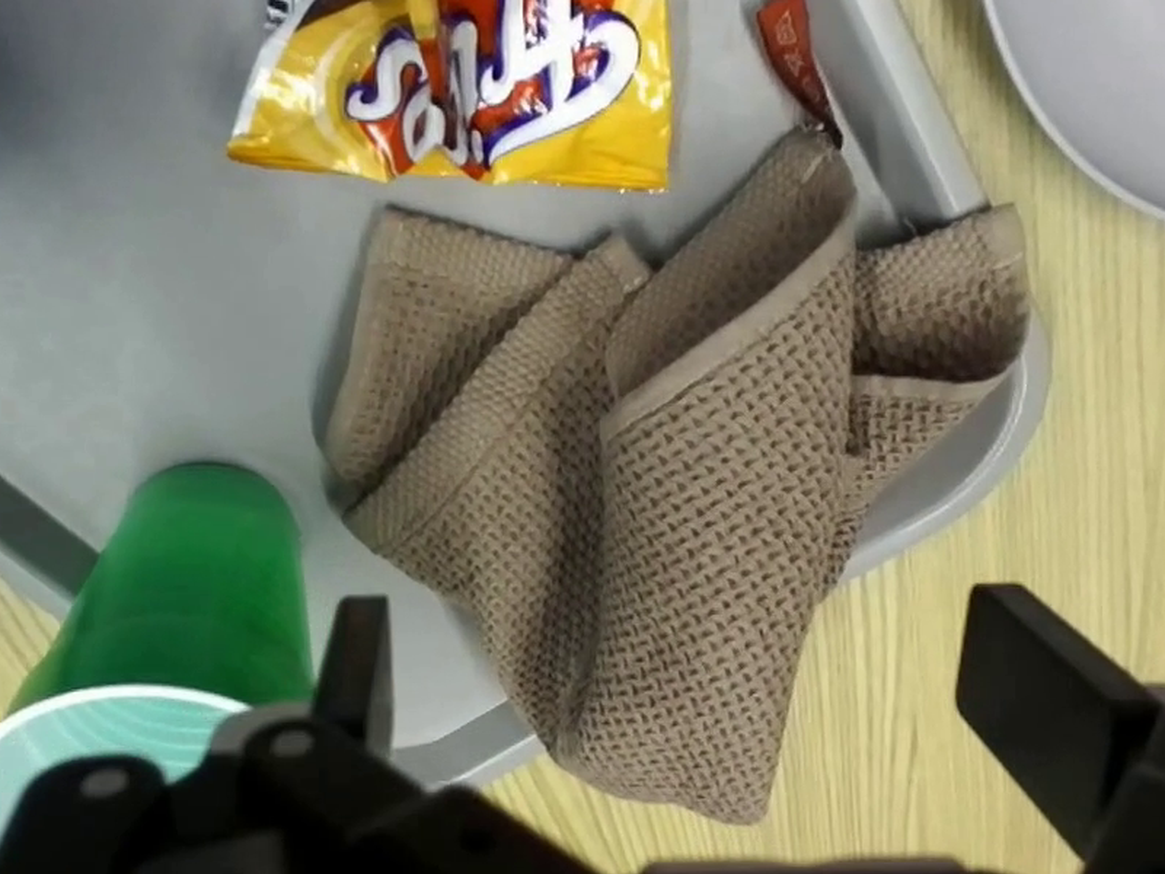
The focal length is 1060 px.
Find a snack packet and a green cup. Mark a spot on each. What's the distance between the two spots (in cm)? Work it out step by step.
Snack packet: at (484, 89), depth ≈ 26.0 cm
Green cup: at (179, 650), depth ≈ 24.7 cm
Difference across the image ≈ 15.3 cm
Depth difference = 26.0 - 24.7 = 1.3 cm
Total distance = sqrt(difference across the image^2 + depth difference^2) = sqrt(15.3^2 + 1.3^2) = 15.4 cm
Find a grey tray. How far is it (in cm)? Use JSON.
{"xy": [121, 351], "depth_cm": 31.5}
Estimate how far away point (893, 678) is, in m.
0.427
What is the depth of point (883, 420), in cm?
32.8
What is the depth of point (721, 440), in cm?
26.7
